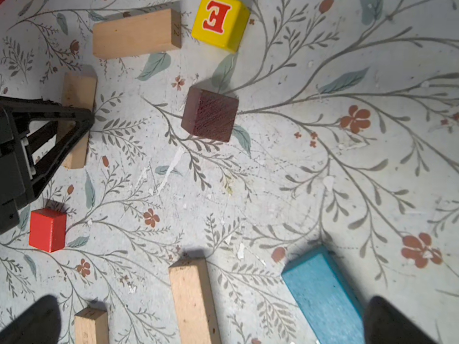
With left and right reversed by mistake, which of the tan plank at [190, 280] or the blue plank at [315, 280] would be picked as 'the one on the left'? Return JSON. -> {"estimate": "the blue plank"}
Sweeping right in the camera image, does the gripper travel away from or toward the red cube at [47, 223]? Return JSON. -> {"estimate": "away from"}
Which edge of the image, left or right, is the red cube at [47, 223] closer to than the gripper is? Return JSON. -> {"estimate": "left"}
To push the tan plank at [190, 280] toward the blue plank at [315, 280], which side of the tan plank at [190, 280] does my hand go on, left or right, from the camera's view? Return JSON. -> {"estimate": "left"}
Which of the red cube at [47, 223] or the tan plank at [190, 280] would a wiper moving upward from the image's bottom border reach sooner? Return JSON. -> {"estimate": "the tan plank"}
